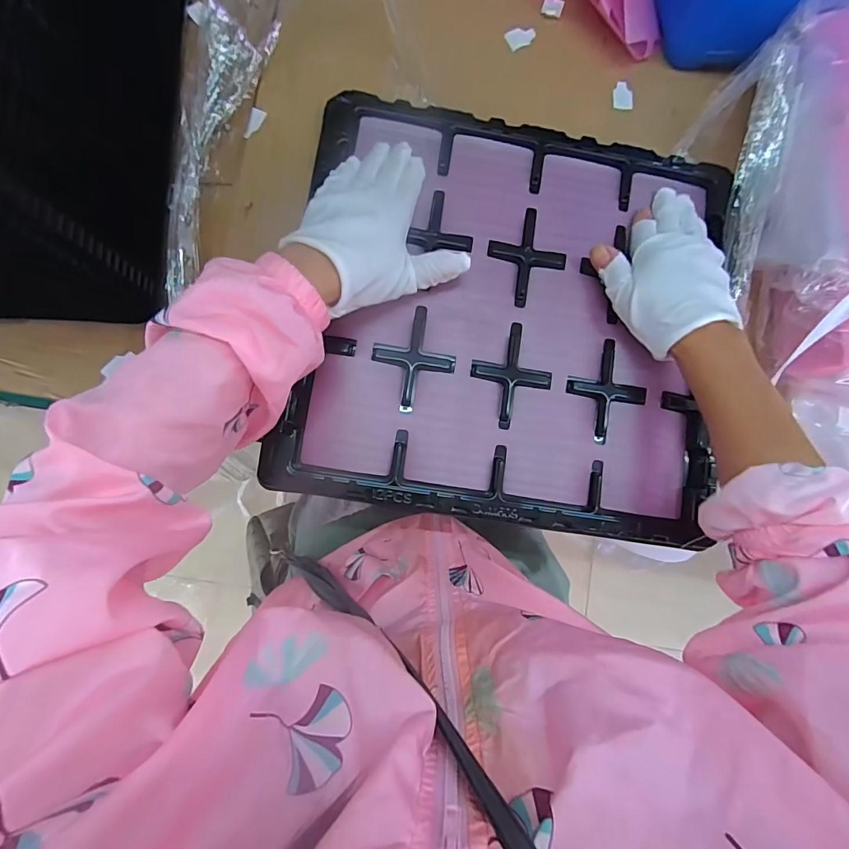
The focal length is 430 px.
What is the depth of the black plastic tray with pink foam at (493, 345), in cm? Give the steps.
Opposite edges: (258, 478), (711, 543)
Real size ≈ 38.6 cm
Size in pixels = √((711 − 258)² + (543 − 478)²) = 458 px
Depth = focal length × real size ÷ size in pixels = 430 × 38.6 ÷ 458 = 36.2 cm
